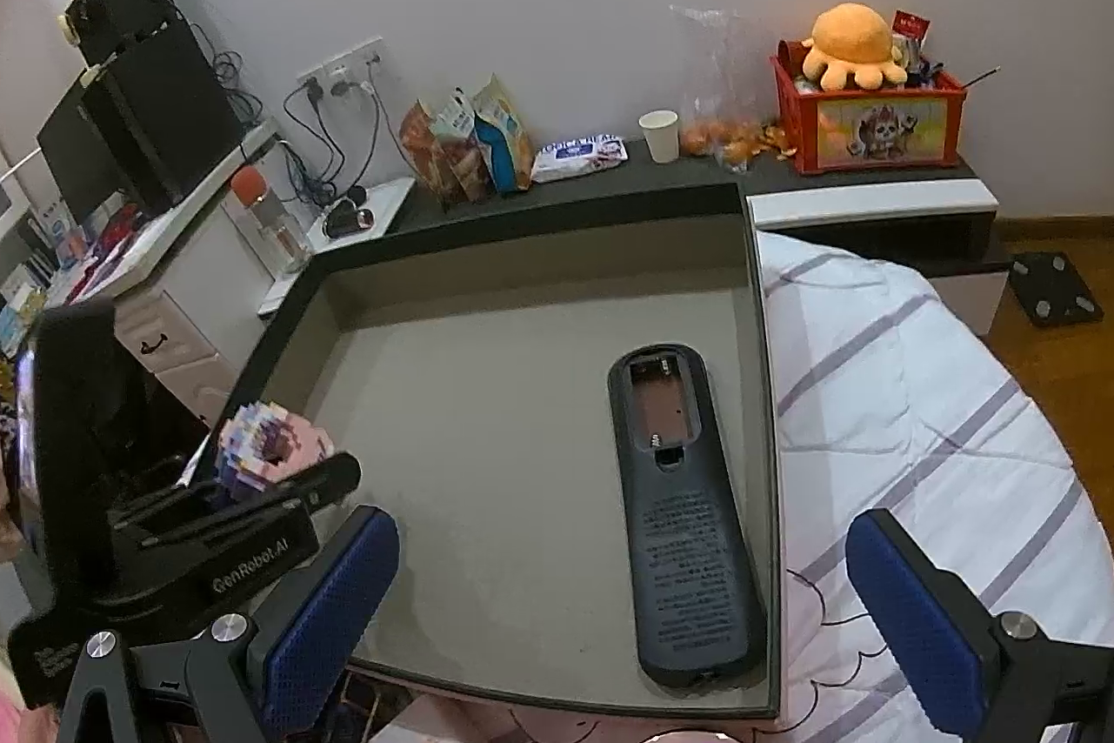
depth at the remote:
19.6 cm
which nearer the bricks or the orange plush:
the bricks
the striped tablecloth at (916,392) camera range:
21.9 cm
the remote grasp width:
4.3 cm
